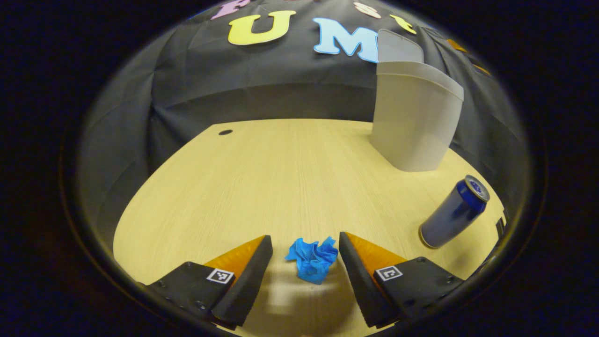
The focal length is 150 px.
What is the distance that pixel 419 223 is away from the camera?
0.582 feet

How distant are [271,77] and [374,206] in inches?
26.16

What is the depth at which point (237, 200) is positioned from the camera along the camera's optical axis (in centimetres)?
23.5

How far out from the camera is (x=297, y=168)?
317mm

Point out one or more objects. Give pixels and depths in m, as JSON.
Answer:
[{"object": "worktop", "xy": [281, 178], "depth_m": 0.289}]

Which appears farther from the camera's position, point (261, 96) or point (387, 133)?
point (261, 96)

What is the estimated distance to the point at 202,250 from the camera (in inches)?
5.78

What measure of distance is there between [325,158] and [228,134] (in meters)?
0.382

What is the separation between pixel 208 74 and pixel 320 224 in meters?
0.813

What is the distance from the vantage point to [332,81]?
54.3cm

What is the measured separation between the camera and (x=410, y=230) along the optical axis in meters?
0.170

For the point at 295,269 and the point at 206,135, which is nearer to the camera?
the point at 295,269

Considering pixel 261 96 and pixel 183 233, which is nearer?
pixel 183 233

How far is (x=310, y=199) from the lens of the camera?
0.239 metres

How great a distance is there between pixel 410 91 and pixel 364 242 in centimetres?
34.1

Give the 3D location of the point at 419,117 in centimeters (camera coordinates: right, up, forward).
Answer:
(25.8, 13.5, 22.2)

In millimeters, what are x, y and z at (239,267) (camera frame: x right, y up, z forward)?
(-43, -77, 80)

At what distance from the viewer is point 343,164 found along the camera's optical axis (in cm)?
32.8
